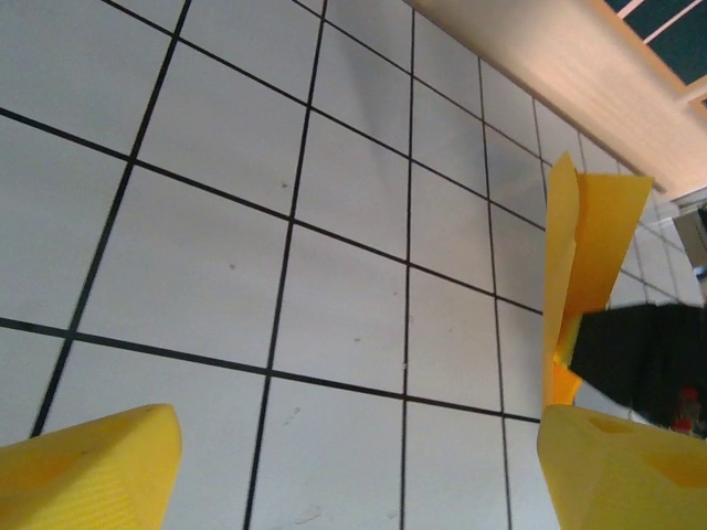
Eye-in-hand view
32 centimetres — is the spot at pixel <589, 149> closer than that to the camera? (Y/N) N
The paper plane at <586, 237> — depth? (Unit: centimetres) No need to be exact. 26 centimetres, roughly.
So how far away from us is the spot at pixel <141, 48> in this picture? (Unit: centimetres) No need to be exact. 27 centimetres.
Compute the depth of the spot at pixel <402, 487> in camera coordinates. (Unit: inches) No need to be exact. It's about 11 inches away.
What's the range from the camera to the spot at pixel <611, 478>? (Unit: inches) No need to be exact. Estimated at 3 inches.
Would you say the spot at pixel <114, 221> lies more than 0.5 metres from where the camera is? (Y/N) N
